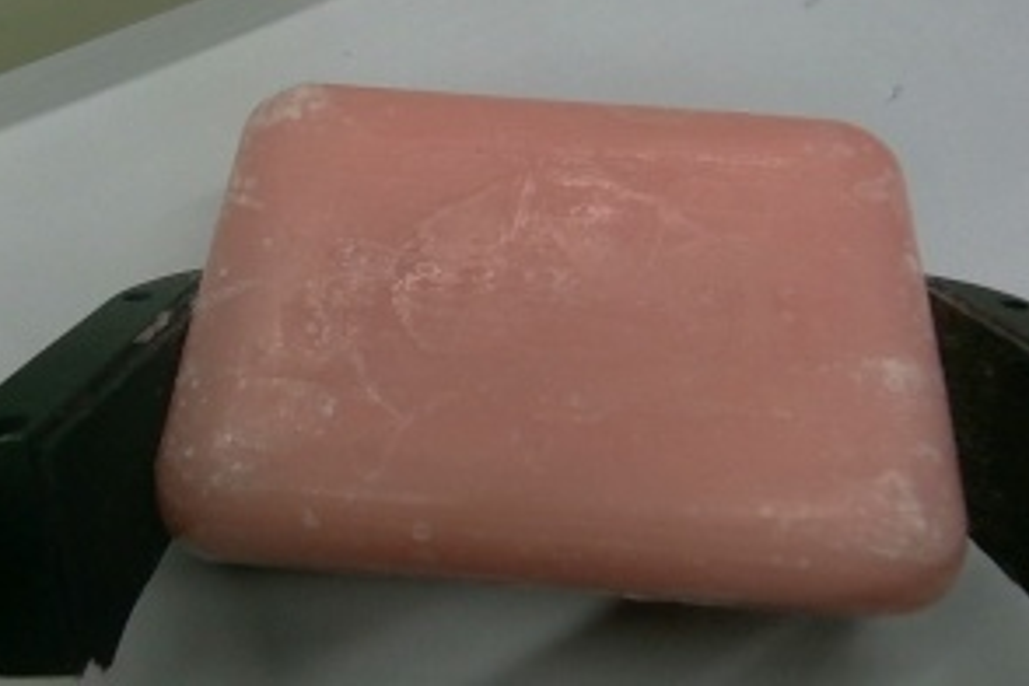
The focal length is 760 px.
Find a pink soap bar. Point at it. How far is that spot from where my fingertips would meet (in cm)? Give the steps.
Where the fingertips would meet: pixel (547, 316), depth ≈ 11.4 cm
Pink soap bar: pixel (561, 369), depth ≈ 6.9 cm
Forward = object depth - fingertip depth = 6.9 - 11.4 = -4.5 cm
Right of the fingertips ≈ -0.3 cm
Down from the fingertips ≈ 0.2 cm
Straight-line distance = √(forward² + right² + down²) = √((-4.5)² + (-0.3)² + 0.2²) = 4.5 cm
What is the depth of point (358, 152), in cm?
7.8
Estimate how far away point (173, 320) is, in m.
0.08
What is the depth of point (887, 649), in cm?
8.5
